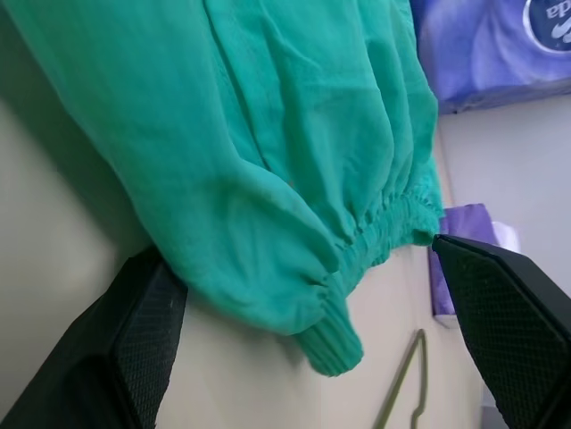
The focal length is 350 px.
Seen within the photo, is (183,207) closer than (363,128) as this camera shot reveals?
Yes

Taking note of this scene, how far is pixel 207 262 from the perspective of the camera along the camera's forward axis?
8.0 cm

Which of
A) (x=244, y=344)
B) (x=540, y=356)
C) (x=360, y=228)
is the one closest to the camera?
(x=540, y=356)

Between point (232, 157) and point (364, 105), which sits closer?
point (232, 157)

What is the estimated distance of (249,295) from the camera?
0.295ft

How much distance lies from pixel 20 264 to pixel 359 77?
0.345 ft

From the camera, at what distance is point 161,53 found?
63 millimetres

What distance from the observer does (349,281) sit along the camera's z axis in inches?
5.44

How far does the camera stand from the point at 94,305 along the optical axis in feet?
0.214

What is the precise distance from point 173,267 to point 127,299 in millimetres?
13

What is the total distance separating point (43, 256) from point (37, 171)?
0.055 ft

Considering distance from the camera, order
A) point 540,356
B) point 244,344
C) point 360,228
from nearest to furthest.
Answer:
point 540,356, point 244,344, point 360,228

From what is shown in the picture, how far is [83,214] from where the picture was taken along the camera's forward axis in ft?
0.245

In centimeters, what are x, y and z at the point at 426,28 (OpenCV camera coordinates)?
(18.0, -23.5, 43.3)

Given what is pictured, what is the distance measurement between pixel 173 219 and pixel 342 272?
0.251 ft

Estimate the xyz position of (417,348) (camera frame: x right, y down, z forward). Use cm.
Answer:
(11.7, 11.3, 30.1)

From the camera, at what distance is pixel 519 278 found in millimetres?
66

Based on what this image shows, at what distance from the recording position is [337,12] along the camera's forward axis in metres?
0.111

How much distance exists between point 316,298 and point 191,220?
54mm

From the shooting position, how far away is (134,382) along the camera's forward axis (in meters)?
0.062

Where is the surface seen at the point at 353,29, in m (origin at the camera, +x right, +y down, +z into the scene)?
(0.023, -0.061, 0.113)

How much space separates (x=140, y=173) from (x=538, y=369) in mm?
80

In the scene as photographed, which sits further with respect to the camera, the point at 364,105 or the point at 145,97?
the point at 364,105
